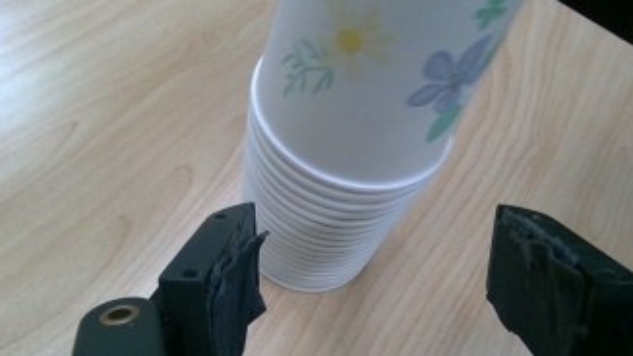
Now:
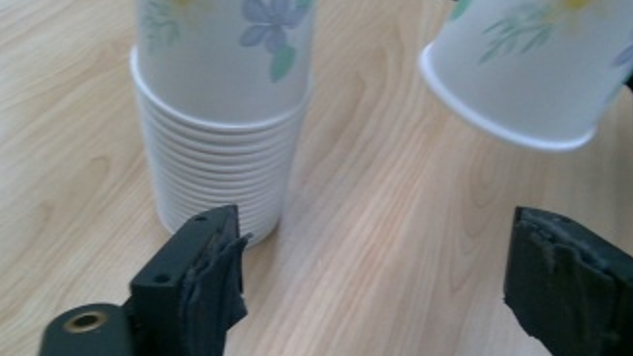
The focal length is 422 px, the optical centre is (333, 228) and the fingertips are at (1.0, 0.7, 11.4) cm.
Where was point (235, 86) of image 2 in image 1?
[381, 145]
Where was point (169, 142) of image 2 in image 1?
[278, 185]
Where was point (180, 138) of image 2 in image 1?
[295, 186]
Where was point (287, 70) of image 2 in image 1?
[445, 129]
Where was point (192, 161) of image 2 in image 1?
[299, 209]
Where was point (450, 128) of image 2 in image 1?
[557, 163]
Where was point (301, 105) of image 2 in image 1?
[439, 160]
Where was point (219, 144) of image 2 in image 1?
[338, 200]
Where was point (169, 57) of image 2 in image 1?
[310, 105]
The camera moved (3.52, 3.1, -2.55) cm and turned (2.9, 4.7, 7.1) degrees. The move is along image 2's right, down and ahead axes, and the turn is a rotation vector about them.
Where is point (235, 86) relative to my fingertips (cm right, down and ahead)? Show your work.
Same point in image 1: (381, 145)
Lens distortion: small
With the camera's turn undone = (381, 145) rotated by (-2.9, -4.7, -7.1) degrees = (337, 164)
Parallax in x = 337 - 235 = 102 px
Pixels from centre = 337 - 333 = 4 px
Depth = (focal length * move right - pixels from centre * move ahead) / parallax = (422 * 3.52 - 4 * (-2.55)) / 102 = (1485.44 - (-10.2)) / 102 = 1495.64 / 102 = 14.7 cm
Right of the camera = (x - centre x) * depth / focal length = (235 - 333) * 14.7 / 422 = -3.4 cm
Down from the camera = (y - centre y) * depth / focal length = (86 - 228) * 14.7 / 422 = -4.9 cm
From the fingertips = (right, down, depth) - fingertips = (-3.4, -4.9, 14.7) - (1.0, 0.7, 11.4) = (-4.4, -5.6, 3.3) cm
Would the fingertips close on that exact spot? no
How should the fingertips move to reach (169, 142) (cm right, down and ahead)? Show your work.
Same point in image 1: (278, 185)
Lens distortion: small
With the camera's turn undone = (278, 185) rotated by (-2.9, -4.7, -7.1) degrees = (239, 215)
Parallax in y = 215 - 142 = 73 px
Pixels from centre = 215 - 228 = -13 px
Depth = (focal length * move down - pixels from centre * move ahead) / parallax = (422 * 3.1 - (-13) * (-2.55)) / 73 = (1308.2 - 33.15) / 73 = 1275.05 / 73 = 17.5 cm
Right of the camera = (x - centre x) * depth / focal length = (169 - 333) * 17.5 / 422 = -6.8 cm
Down from the camera = (y - centre y) * depth / focal length = (142 - 228) * 17.5 / 422 = -3.6 cm
From the fingertips = (right, down, depth) - fingertips = (-6.8, -3.6, 17.5) - (1.0, 0.7, 11.4) = (-7.8, -4.3, 6.1) cm
Would the fingertips close on that exact spot? no
